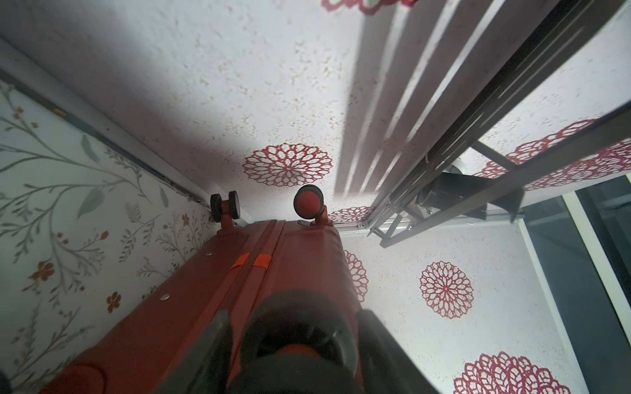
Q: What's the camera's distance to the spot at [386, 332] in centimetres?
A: 7.6 cm.
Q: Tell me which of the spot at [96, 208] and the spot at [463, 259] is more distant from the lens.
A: The spot at [463, 259].
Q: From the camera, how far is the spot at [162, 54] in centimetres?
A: 18.8 cm.
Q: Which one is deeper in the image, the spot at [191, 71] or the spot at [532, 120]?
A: The spot at [532, 120].
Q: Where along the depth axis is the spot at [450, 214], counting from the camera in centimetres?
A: 22.9 cm.
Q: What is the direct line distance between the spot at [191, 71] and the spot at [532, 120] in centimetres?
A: 41.8 cm.
